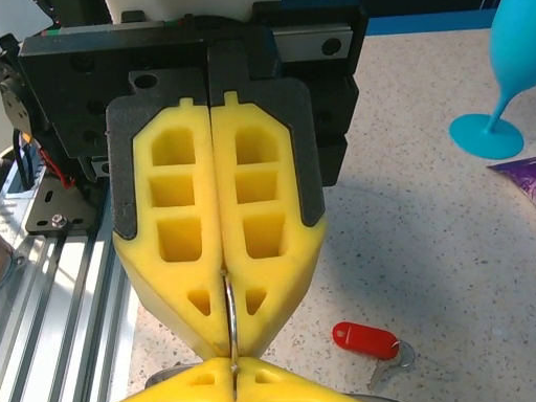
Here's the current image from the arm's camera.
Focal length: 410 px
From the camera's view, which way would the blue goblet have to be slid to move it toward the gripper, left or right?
left
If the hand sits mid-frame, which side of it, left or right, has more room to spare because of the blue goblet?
left
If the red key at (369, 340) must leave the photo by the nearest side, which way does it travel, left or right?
right
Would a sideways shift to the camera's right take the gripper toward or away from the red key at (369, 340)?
toward
